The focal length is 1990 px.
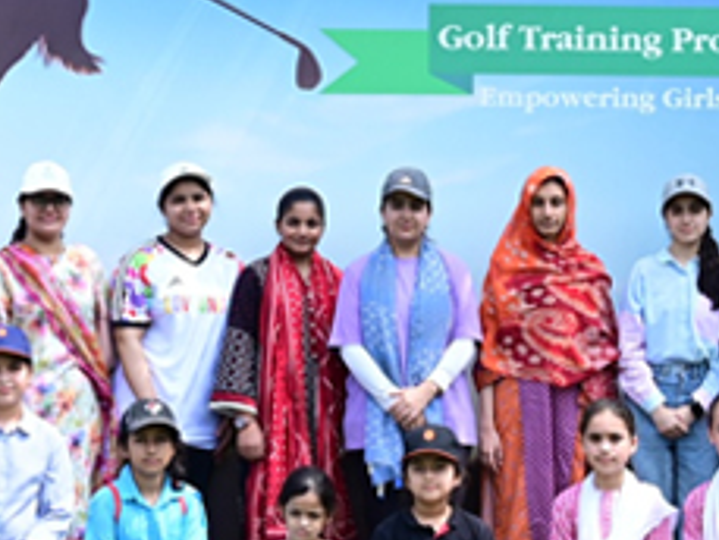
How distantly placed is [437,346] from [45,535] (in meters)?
1.47

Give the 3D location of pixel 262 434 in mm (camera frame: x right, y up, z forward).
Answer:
(-320, -542, 6557)

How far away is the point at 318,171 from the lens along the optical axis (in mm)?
7157

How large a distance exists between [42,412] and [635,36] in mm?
2543

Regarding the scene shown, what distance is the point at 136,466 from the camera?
5.82 meters

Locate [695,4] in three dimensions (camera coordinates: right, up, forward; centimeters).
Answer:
(123, 97, 725)

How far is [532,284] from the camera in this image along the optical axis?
658 cm

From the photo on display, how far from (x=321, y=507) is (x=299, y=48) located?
2.06 m

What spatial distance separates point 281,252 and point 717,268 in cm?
147

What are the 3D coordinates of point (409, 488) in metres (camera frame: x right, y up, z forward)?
(0.15, -0.65, 5.93)

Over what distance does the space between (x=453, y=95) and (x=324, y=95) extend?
0.47m

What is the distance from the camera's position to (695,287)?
21.6 feet

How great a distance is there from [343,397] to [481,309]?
21.7 inches

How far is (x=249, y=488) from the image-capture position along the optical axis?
21.7ft

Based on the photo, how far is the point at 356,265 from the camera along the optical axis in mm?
6567

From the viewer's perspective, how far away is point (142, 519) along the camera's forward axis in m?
5.78

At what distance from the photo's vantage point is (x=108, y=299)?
6601 mm

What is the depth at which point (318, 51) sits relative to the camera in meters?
7.18
